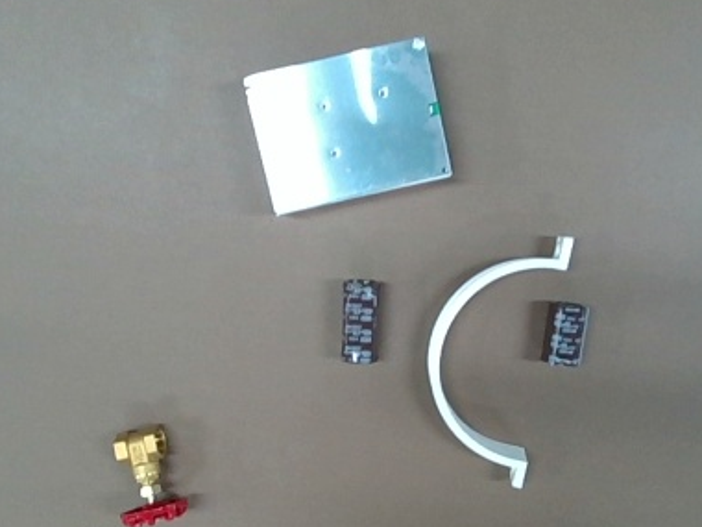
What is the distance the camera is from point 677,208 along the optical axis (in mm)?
551

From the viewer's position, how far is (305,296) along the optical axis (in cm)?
56.4

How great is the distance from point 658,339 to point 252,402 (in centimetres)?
32.9

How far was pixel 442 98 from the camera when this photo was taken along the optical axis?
546 mm

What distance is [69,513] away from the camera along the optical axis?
0.585 metres

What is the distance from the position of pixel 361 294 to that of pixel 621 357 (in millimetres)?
217

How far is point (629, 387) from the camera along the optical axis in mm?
565

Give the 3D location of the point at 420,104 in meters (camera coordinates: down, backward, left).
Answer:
(-0.111, -0.509, -0.049)

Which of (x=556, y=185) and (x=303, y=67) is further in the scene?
(x=556, y=185)

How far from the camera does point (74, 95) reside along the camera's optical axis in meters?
0.551

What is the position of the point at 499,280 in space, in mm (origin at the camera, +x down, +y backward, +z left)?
(13, -559, -117)

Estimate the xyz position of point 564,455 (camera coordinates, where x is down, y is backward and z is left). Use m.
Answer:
(0.157, -0.572, -0.174)

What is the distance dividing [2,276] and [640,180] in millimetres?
501

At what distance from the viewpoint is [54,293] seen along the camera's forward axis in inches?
22.32

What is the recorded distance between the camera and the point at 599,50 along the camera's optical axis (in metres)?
0.540

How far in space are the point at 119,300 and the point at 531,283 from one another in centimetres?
32.4

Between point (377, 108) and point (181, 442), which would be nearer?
point (377, 108)

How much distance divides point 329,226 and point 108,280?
179mm

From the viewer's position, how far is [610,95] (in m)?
0.543

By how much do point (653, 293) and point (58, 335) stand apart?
1.548ft

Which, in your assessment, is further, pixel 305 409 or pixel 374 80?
pixel 305 409
